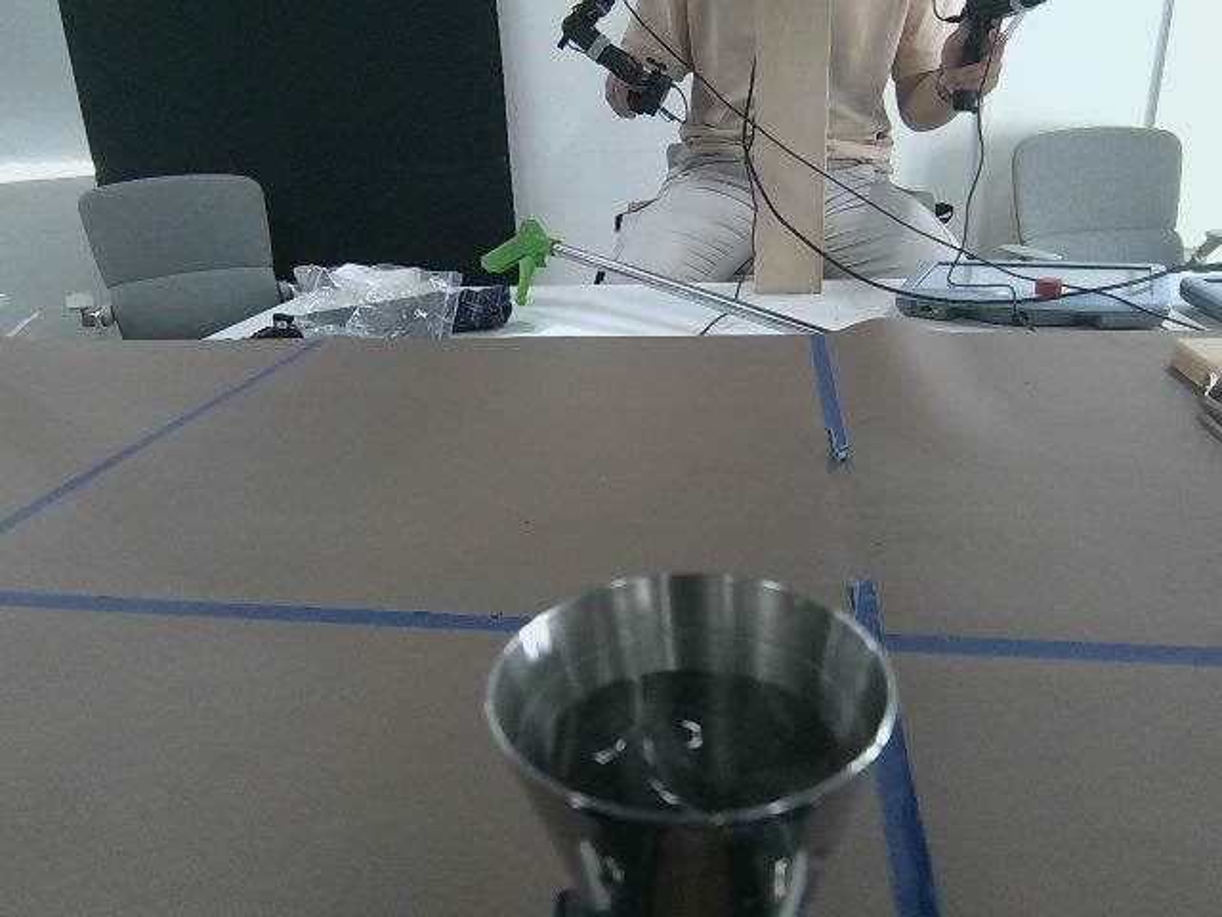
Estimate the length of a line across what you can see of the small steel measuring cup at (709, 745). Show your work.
Physical size ≈ 4.6 cm
Endpoints: (499, 745), (884, 745)
Apparent size = 884 - 499 = 385 px
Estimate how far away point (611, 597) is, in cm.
12.5
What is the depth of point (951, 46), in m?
1.27
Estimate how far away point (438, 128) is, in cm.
236.9
